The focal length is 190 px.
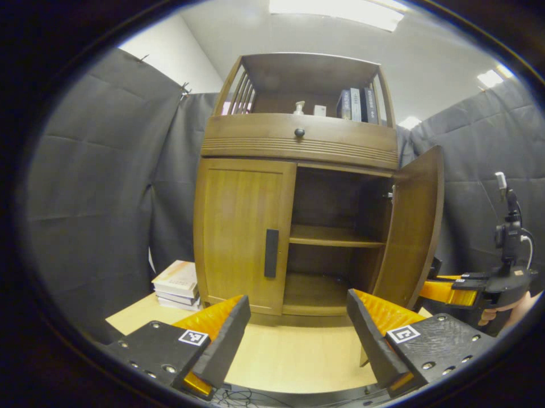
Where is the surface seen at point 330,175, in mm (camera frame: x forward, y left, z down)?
(804, -267, -151)

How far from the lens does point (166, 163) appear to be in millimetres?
1040

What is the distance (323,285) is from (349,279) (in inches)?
5.68

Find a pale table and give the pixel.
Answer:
(296, 357)

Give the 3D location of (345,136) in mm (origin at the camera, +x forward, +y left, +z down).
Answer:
(440, -198, -216)

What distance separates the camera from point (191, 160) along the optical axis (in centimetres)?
108.1

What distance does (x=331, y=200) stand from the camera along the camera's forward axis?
81.0cm

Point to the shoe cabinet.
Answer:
(296, 186)

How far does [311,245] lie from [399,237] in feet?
1.70

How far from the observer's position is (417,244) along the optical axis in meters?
0.26

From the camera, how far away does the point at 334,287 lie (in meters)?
0.69

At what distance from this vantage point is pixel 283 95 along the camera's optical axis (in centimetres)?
84.8

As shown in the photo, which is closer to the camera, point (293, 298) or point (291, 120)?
point (291, 120)

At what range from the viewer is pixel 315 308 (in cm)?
52.6

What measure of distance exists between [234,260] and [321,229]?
1.176 feet

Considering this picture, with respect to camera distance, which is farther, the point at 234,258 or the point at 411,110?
the point at 411,110

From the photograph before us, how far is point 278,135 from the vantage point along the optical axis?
0.47 metres

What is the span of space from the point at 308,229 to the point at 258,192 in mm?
274

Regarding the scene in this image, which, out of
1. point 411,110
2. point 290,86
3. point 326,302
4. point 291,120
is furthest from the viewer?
point 411,110
